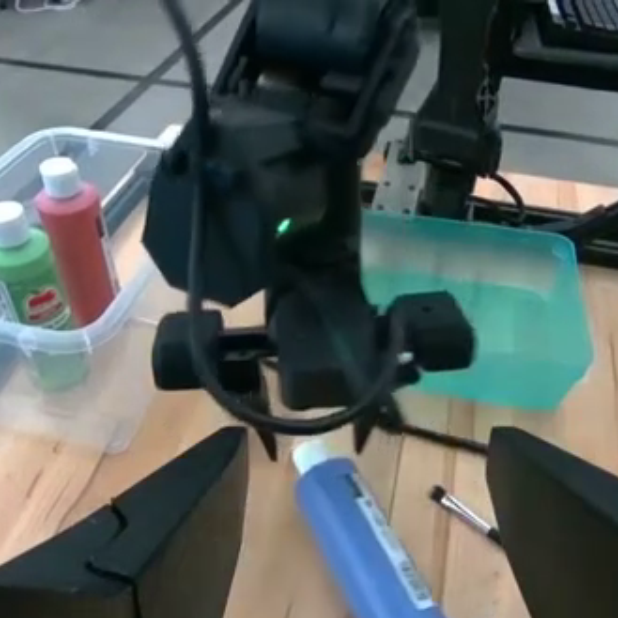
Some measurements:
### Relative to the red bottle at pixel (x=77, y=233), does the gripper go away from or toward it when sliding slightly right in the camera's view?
away from

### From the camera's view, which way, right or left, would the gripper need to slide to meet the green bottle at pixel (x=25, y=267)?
left

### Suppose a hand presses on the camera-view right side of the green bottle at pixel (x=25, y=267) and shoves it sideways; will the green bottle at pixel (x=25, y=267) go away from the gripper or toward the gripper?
away from the gripper

